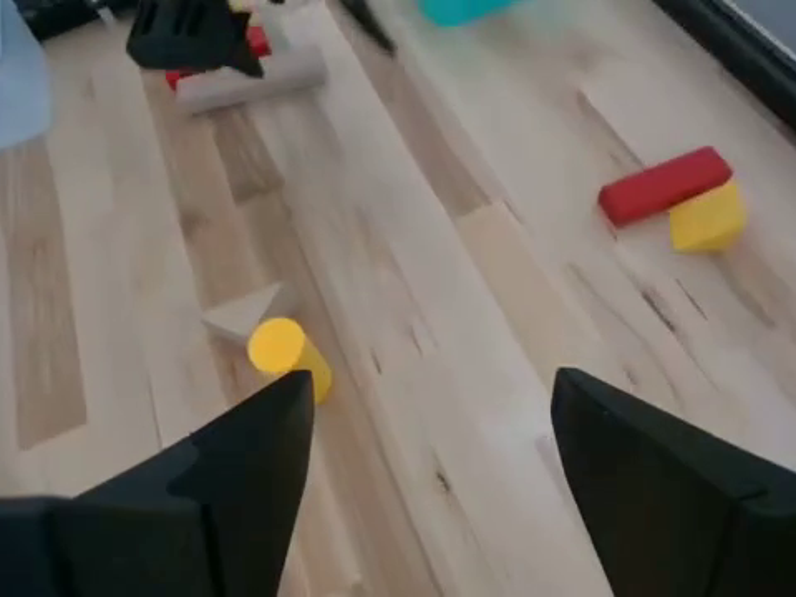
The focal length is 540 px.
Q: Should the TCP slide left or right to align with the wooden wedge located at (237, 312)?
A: Left
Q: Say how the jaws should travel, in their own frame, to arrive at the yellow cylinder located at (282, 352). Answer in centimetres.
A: Left: 6.2 cm, down: 6.3 cm and forward: 14.9 cm
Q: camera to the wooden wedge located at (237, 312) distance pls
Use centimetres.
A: 32.1 cm
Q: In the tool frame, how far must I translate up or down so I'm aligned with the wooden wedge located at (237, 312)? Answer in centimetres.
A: Down: 6.3 cm
